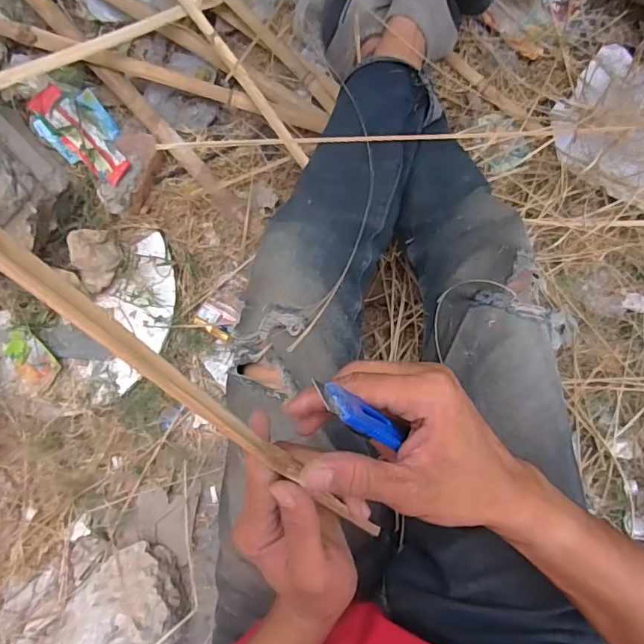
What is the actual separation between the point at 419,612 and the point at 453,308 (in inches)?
11.52

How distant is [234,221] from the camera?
0.83 m

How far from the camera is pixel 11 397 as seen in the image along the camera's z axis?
0.82 meters

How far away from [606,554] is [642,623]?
0.04 m

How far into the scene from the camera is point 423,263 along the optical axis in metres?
0.58

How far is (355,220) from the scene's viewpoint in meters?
0.51

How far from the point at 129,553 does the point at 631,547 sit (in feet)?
2.26

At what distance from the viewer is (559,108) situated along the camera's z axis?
2.481ft

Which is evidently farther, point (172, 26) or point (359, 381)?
point (172, 26)

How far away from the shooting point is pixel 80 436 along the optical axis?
0.79 meters

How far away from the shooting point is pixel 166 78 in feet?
2.62

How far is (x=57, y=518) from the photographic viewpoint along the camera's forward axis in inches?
31.25

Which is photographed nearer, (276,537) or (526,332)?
(276,537)

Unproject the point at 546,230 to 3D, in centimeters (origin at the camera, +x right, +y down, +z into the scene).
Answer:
(33.5, -13.4, 72.8)

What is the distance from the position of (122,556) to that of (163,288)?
0.41 m

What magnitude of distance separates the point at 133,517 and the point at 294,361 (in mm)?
499

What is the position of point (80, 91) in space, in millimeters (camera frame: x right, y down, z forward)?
(-390, -371, 843)

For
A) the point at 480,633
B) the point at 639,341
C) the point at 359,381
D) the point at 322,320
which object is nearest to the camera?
the point at 359,381

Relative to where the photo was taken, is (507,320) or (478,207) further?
(478,207)

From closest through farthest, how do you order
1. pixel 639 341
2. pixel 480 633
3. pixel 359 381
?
1. pixel 359 381
2. pixel 480 633
3. pixel 639 341

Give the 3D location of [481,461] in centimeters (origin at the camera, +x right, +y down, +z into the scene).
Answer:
(9.1, 8.0, 27.2)

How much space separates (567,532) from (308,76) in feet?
2.40

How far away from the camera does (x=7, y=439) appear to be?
820 mm
